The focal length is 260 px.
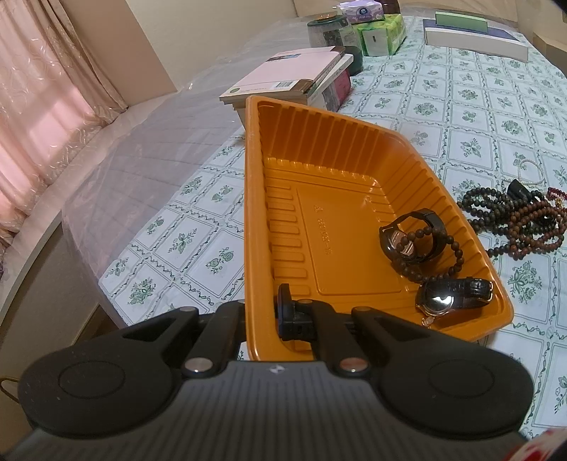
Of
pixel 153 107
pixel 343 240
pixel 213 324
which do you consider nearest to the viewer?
pixel 213 324

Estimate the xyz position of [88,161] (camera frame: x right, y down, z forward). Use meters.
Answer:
(-0.941, -0.316, 1.037)

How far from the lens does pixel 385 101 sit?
17.45 inches

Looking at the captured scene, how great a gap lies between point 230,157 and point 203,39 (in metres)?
1.03

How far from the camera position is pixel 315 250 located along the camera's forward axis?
0.23 metres

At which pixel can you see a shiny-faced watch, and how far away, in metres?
[454, 294], 0.168 metres

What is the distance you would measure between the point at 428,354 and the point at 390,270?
0.599 ft

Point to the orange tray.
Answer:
(255, 220)

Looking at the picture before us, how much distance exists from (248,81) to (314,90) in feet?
0.46

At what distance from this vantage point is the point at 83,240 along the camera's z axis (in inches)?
19.99

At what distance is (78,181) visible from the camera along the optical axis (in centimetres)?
90.3

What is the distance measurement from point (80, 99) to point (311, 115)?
1741 millimetres

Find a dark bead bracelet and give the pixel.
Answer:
(450,259)

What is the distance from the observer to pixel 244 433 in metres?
0.04

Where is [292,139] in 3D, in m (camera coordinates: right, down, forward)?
(0.017, -0.098, 0.292)

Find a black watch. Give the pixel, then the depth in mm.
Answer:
(407, 247), 222 mm

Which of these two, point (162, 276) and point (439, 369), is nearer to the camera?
point (439, 369)

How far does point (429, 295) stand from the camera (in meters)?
0.18

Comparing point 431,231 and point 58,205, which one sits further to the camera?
point 58,205

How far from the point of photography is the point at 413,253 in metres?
0.22

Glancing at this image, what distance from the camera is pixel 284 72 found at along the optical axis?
0.42 meters
